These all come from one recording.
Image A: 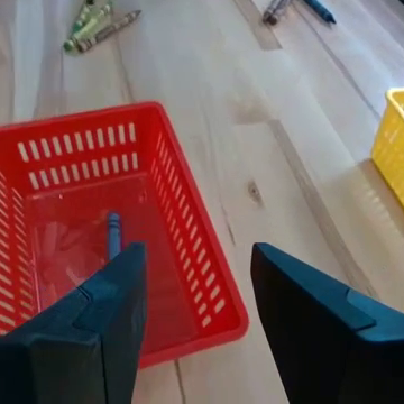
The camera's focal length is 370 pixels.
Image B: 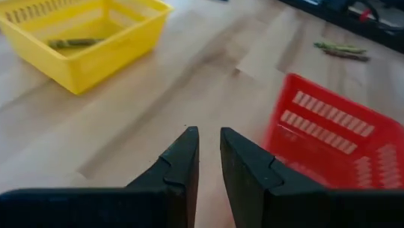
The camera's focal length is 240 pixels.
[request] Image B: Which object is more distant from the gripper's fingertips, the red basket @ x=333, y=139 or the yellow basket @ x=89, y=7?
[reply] the yellow basket
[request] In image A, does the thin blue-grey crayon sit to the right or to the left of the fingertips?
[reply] left
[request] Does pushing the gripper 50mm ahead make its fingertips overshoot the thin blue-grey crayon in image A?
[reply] no
